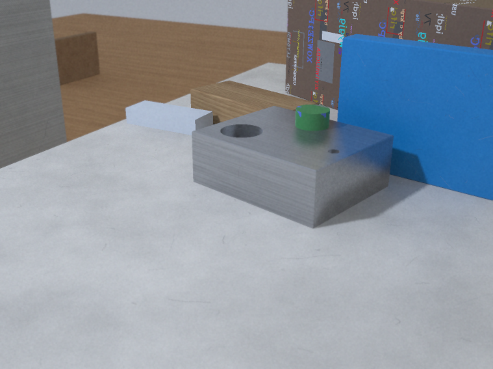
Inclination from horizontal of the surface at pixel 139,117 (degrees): 90
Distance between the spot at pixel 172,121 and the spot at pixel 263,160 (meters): 0.15
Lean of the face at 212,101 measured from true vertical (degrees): 0
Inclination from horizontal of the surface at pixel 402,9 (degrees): 90
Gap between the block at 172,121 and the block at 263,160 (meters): 0.06
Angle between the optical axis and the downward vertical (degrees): 67
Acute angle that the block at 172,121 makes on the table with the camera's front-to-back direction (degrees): 62
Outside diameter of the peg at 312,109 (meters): 0.02
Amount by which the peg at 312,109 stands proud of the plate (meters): 0.01
